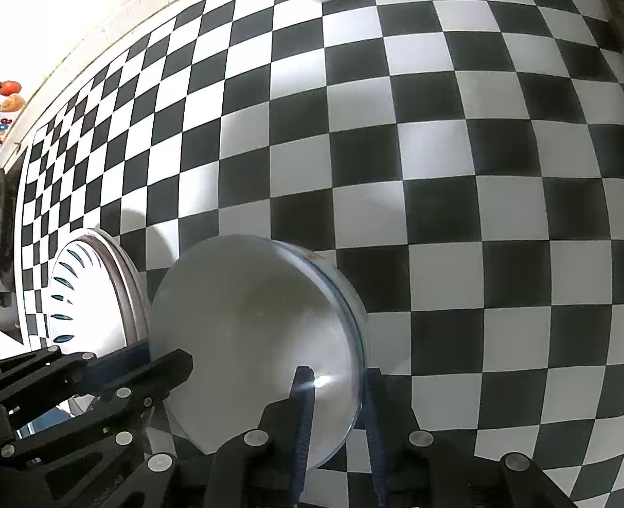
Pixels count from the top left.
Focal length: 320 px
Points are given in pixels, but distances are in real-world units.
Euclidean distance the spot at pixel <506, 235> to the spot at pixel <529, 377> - 9.9 cm
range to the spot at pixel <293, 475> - 6.3 cm
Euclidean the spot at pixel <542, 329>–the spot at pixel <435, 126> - 15.8 cm
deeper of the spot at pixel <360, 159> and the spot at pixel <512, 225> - The spot at pixel <360, 159>
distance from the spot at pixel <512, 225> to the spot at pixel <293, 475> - 19.6 cm
